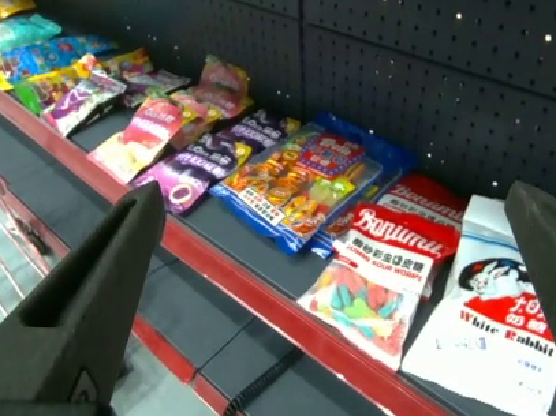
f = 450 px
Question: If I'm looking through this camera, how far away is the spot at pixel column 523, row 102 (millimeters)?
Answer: The spot at pixel column 523, row 102 lies at roughly 507 mm from the camera.

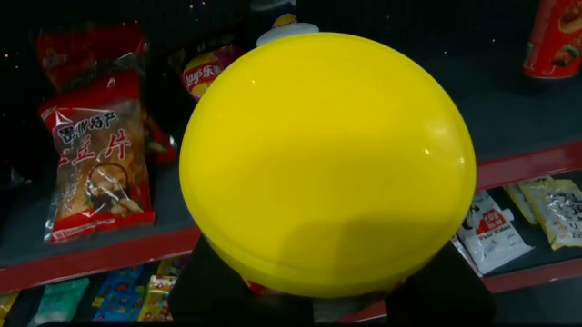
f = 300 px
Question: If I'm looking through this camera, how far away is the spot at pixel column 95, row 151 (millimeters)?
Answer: The spot at pixel column 95, row 151 lies at roughly 467 mm from the camera.

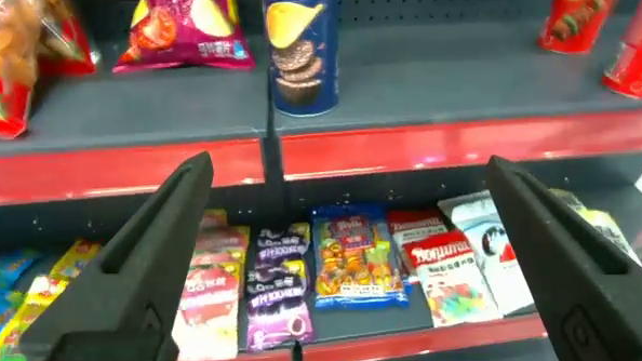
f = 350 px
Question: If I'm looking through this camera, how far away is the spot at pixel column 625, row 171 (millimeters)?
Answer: The spot at pixel column 625, row 171 lies at roughly 859 mm from the camera.

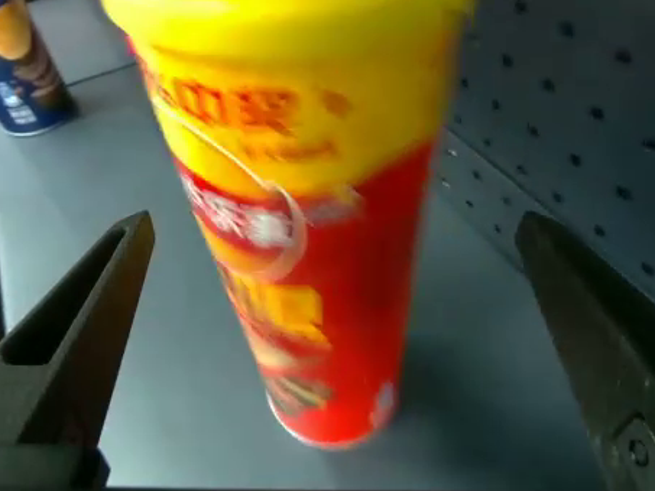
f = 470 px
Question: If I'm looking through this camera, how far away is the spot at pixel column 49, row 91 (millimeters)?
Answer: The spot at pixel column 49, row 91 lies at roughly 387 mm from the camera.

